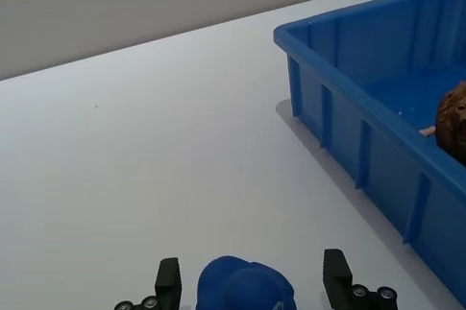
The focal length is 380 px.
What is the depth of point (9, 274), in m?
0.199
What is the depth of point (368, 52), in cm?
28.8
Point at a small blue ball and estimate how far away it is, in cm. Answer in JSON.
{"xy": [245, 301], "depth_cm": 13.8}
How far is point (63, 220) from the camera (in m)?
0.224
